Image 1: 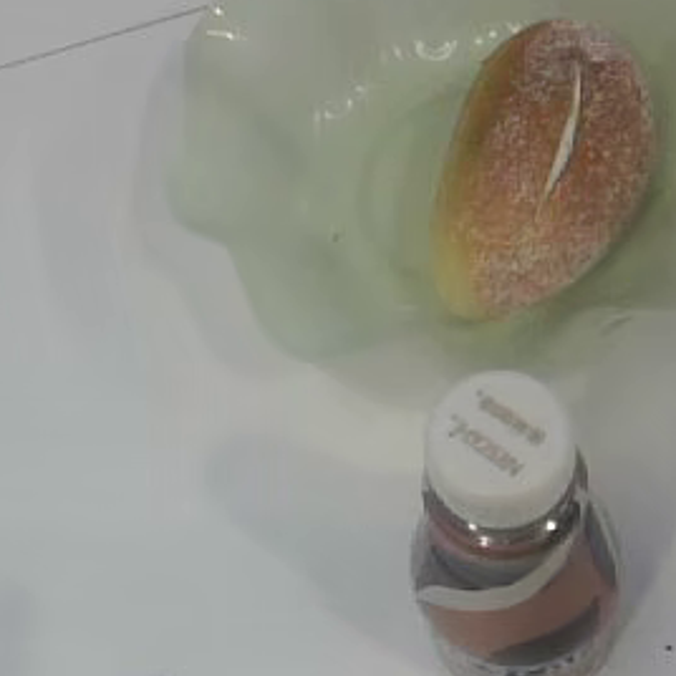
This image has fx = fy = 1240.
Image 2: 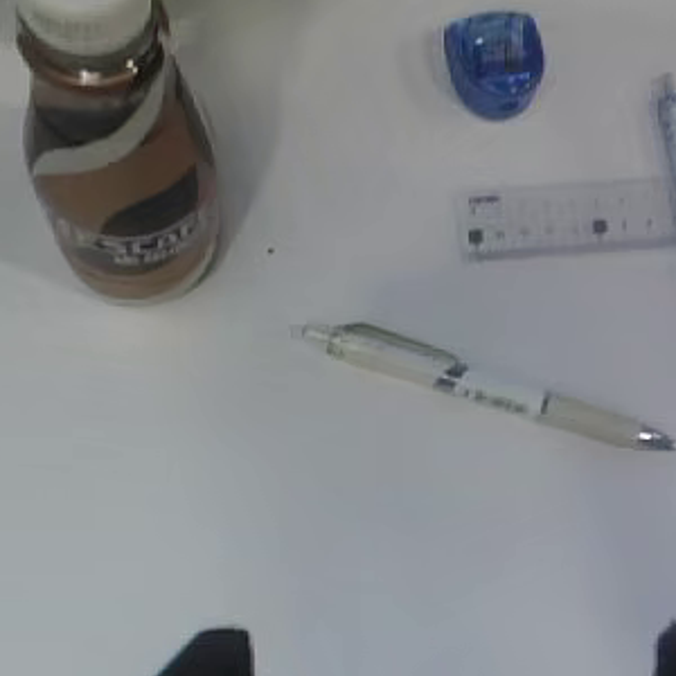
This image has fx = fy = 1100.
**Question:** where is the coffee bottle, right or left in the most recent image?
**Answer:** left

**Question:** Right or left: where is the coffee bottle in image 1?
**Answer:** right

